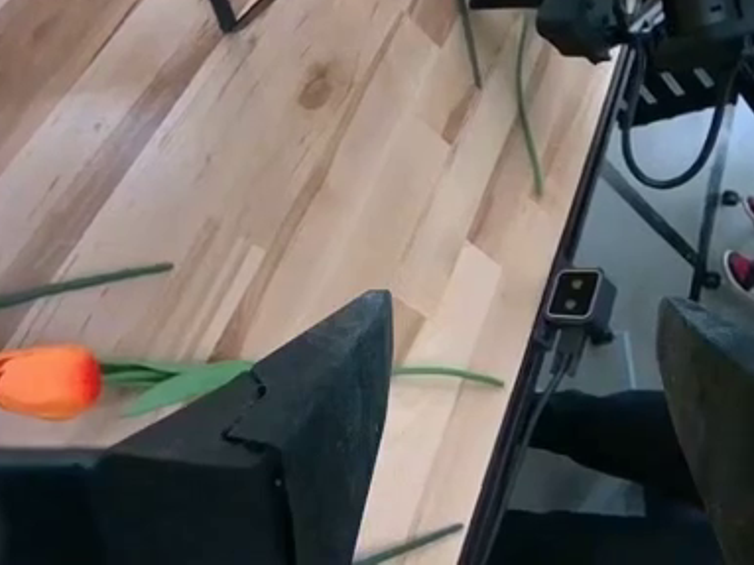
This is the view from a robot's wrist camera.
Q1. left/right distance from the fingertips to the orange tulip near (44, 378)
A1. 7.9 in to the left.

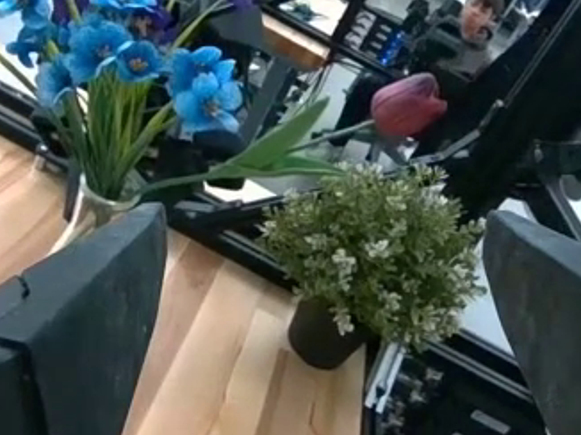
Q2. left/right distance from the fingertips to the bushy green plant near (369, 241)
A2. 2.5 in to the right.

